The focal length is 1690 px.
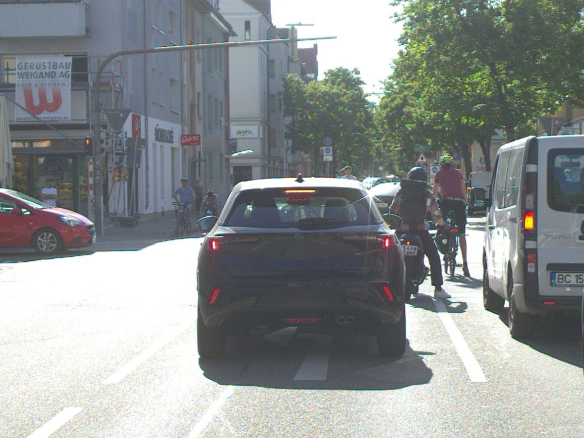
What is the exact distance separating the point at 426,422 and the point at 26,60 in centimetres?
5144

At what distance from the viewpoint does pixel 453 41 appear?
6403 centimetres

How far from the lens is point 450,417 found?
35.3 feet

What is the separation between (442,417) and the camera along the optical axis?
10818 millimetres

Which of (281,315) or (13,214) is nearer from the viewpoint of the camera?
(281,315)

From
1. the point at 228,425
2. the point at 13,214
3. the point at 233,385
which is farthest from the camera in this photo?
the point at 13,214

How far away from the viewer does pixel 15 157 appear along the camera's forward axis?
171 ft

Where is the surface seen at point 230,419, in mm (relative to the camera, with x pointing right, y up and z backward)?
(-392, -1264, -10739)

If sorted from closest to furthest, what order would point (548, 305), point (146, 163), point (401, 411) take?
point (401, 411)
point (548, 305)
point (146, 163)

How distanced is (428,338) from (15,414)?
585 cm

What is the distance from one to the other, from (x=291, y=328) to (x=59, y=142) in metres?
48.6

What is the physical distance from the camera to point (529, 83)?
65.6 meters

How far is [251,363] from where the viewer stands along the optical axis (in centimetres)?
1390

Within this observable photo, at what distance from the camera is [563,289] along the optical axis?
50.6 feet

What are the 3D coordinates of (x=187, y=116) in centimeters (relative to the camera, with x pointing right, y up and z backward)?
(-428, 418, -6920)

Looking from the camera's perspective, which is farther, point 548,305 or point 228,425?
point 548,305

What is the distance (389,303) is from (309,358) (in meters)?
0.87

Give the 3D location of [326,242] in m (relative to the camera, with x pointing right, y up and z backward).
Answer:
(0.28, -0.20, -13.81)

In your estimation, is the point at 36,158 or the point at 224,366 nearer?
the point at 224,366

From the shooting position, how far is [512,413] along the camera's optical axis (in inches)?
433

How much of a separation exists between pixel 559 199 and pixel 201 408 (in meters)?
5.29

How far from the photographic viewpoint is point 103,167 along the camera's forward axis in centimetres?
5373

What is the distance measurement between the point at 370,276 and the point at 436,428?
12.2 feet
